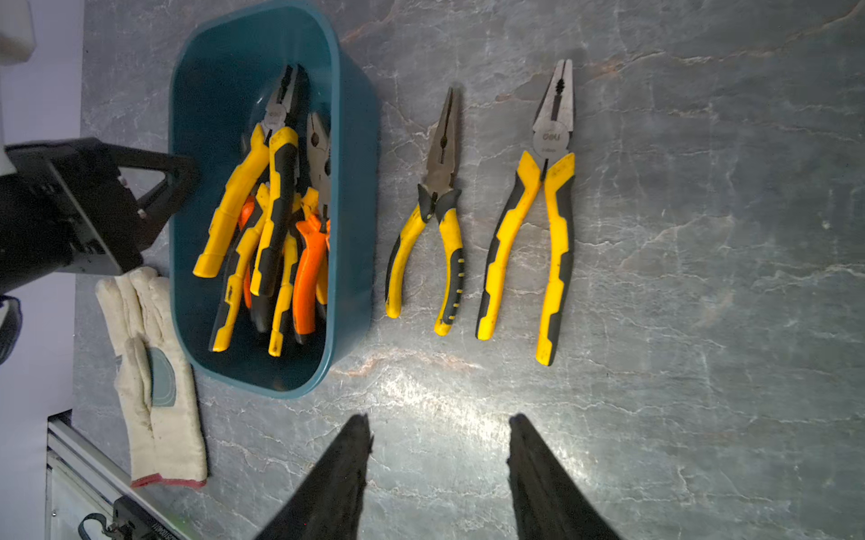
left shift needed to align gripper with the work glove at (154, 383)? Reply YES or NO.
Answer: YES
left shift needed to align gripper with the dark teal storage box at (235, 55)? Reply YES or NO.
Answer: YES
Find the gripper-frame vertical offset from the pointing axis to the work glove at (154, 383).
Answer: down 195 mm
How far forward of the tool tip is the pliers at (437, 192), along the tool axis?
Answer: 153 mm
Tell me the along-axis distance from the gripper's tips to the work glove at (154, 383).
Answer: 198 mm
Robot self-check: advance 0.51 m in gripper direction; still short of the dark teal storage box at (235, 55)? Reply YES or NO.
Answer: NO
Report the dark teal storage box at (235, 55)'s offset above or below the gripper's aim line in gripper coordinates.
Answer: up 118 mm
